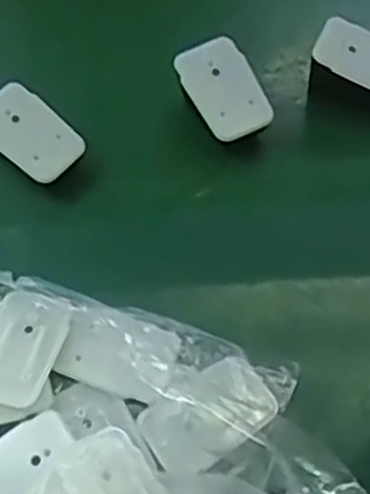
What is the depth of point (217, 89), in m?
0.498
